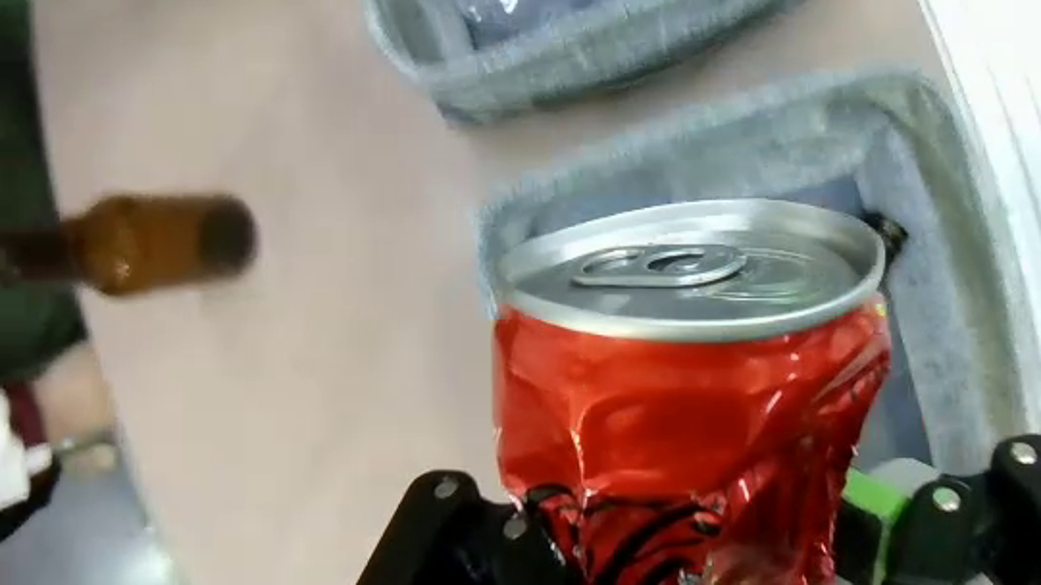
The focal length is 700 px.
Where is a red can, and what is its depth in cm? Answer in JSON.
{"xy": [693, 351], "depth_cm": 9.7}
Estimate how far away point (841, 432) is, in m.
0.103
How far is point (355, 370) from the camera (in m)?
0.386
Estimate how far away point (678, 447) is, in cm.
9.7
